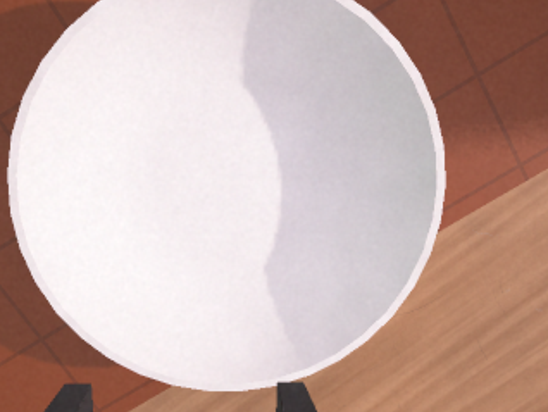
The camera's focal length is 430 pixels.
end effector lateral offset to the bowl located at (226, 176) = right: 0.012 m
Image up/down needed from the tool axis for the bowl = up
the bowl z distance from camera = 0.177 m
